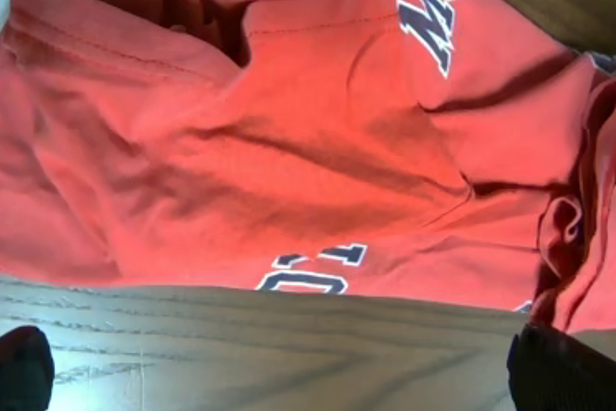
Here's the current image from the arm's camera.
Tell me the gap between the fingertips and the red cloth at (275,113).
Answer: 0.141 metres
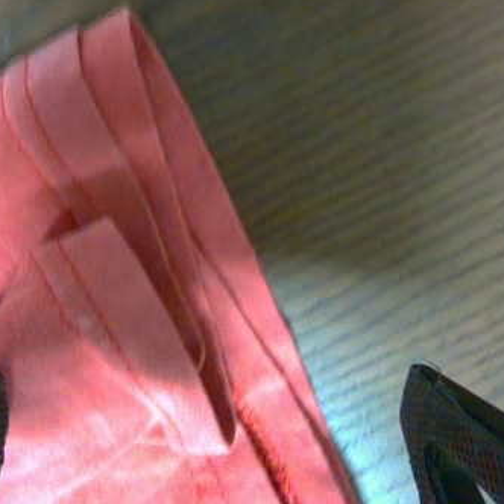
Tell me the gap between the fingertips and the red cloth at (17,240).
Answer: 0.066 metres
